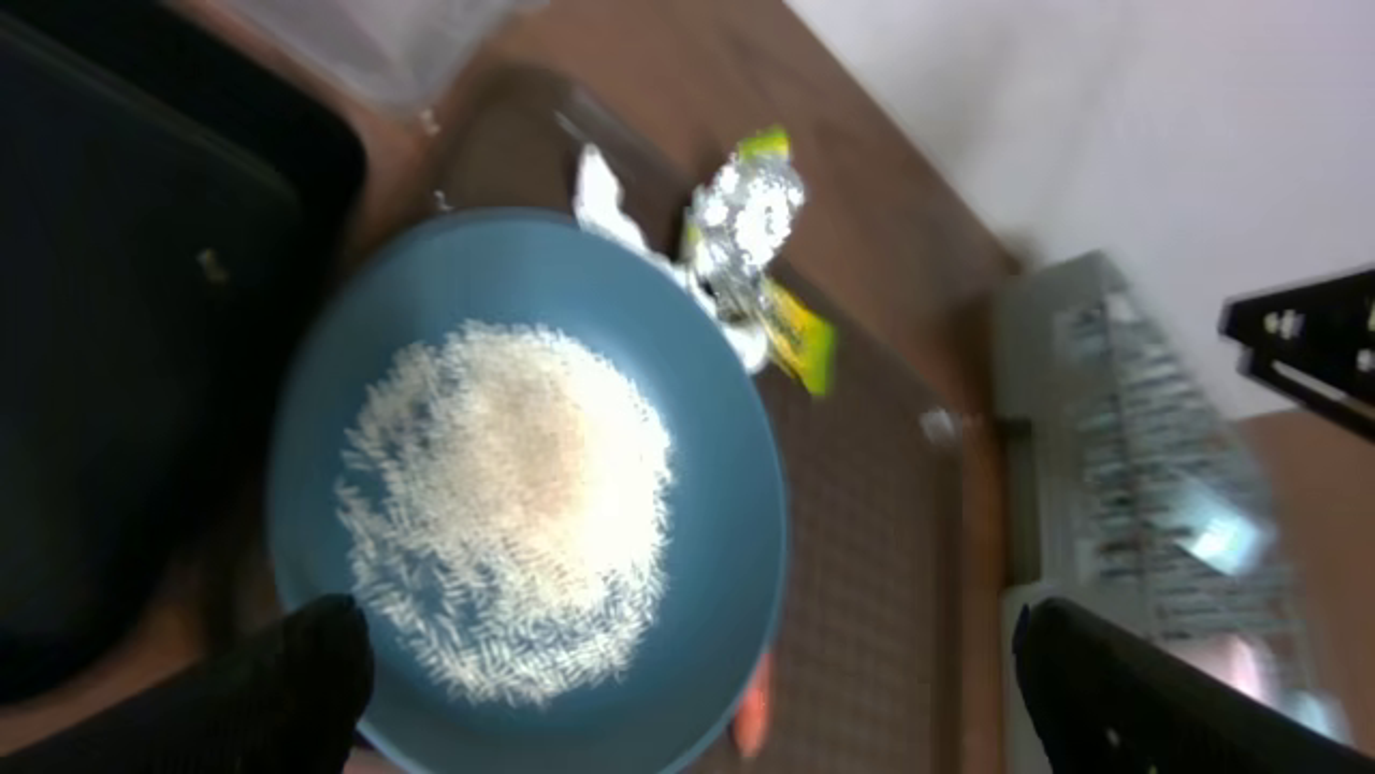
Is the width of the foil wrapper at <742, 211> over 30mm? True or false?
true

in this photo, which way does the light-blue bowl at <508, 267> have to slide to end up at the foil wrapper: right or left?
right

